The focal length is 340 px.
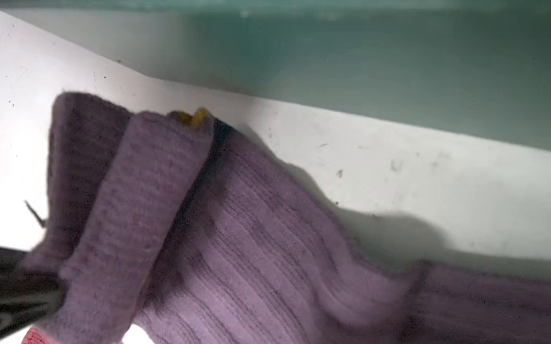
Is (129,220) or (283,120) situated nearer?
(129,220)

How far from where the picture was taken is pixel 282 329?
11.4 centimetres

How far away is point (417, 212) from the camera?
4.39 inches

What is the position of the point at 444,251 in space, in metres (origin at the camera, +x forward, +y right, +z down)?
(0.106, 0.052, 0.023)

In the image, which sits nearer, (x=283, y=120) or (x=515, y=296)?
(x=515, y=296)

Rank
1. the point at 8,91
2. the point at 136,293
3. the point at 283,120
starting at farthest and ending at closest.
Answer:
the point at 8,91 → the point at 283,120 → the point at 136,293

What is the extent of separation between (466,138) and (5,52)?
37.4 centimetres

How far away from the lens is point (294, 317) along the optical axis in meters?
0.113

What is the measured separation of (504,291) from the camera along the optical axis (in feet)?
0.297

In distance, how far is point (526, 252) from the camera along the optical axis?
0.314 ft

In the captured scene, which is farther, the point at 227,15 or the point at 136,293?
the point at 136,293

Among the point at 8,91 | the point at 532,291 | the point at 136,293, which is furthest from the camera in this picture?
the point at 8,91

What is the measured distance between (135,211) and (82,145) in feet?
0.075

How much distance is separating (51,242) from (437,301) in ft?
0.357

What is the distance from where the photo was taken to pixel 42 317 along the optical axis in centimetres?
9.5

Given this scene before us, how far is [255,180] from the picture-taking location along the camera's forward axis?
0.423ft

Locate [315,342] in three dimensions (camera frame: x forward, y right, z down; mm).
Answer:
(106, 13, 52)

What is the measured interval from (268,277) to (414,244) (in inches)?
1.96

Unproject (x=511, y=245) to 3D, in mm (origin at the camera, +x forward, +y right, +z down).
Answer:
(98, 66, 20)

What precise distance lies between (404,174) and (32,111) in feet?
0.917

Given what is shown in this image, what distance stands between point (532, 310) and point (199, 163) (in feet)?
0.331

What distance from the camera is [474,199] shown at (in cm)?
10.5

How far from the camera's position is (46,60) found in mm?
265
